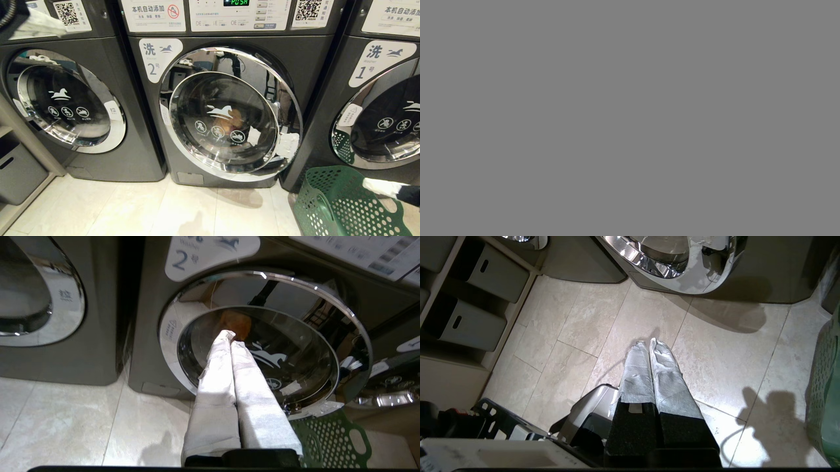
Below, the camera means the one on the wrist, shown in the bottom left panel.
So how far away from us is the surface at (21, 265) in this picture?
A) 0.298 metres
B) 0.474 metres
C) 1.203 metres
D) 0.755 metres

B

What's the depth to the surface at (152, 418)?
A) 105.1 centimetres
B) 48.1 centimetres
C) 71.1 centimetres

A

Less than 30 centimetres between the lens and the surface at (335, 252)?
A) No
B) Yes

A

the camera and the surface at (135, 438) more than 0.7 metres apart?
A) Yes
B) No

A

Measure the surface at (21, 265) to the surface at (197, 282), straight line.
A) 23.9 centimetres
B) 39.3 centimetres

B

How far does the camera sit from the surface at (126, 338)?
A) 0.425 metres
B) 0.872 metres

B

